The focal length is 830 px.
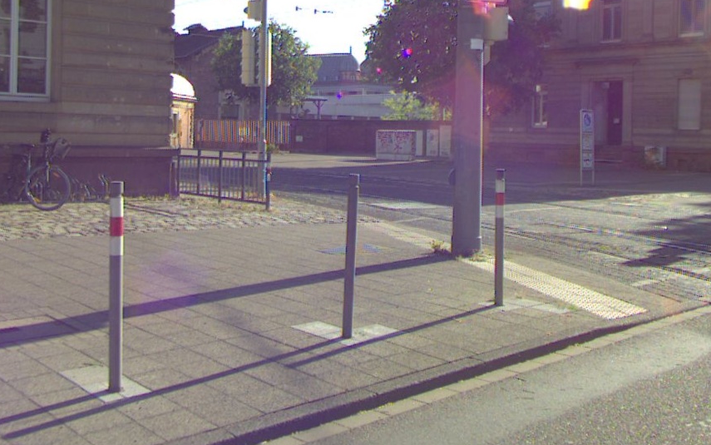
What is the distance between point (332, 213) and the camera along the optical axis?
1385 cm

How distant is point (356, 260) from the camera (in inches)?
348

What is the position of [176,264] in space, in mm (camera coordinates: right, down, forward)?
(-1769, 395, 8082)

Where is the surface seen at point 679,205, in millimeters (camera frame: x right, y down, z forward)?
(6443, -372, 17511)

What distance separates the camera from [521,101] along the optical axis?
38.2 metres

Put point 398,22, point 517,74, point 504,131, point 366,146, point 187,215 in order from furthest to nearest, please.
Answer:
point 366,146, point 504,131, point 517,74, point 398,22, point 187,215

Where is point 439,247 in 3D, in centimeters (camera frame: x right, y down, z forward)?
(95, 26, 992)

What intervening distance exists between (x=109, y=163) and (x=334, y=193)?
5407 mm

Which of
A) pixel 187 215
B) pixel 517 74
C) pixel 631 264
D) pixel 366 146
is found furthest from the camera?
pixel 366 146

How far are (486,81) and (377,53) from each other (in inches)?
199

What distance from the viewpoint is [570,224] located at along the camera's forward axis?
13.7 m

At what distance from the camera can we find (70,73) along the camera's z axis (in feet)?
46.6

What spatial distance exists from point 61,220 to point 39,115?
373cm

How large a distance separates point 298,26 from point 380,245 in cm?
3636

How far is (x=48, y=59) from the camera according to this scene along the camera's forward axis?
14.2m

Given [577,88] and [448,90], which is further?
[577,88]

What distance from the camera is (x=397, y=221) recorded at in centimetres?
1329

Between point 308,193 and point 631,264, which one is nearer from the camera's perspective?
point 631,264

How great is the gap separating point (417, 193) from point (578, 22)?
78.5ft

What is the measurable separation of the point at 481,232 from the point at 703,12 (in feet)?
93.0

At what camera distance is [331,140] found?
5017 cm

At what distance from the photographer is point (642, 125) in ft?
124

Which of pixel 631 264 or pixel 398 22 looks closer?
pixel 631 264
